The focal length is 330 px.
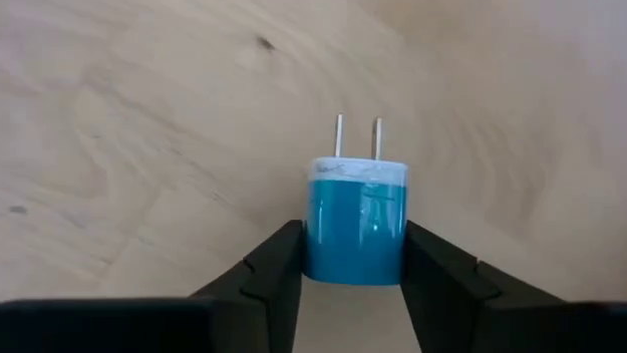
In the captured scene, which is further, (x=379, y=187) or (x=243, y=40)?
(x=243, y=40)

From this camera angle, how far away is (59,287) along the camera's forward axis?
10.8 cm

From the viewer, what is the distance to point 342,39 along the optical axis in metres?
0.129

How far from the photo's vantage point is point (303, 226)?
0.100 metres

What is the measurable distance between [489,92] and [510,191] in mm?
41

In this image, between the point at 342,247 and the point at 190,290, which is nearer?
the point at 342,247

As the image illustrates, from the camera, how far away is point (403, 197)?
96 millimetres

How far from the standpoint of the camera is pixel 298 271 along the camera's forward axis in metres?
0.089

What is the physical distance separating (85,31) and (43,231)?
7.2 cm

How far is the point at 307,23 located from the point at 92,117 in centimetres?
8.6

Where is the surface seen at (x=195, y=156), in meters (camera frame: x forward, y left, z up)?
(0.118, 0.043, 0.007)

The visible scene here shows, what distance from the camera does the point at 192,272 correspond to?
114 millimetres

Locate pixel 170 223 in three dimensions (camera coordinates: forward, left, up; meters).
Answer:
(0.114, 0.050, -0.016)

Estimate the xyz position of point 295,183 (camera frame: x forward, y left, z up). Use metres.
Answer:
(0.121, 0.007, -0.002)

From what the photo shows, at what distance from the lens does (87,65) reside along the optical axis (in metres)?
0.116

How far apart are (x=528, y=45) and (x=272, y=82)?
112 millimetres

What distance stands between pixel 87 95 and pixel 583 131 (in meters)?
0.198

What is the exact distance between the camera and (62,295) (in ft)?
0.356

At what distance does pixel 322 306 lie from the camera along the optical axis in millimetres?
118

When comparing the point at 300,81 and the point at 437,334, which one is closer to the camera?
the point at 437,334

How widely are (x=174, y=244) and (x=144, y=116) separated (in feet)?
0.154
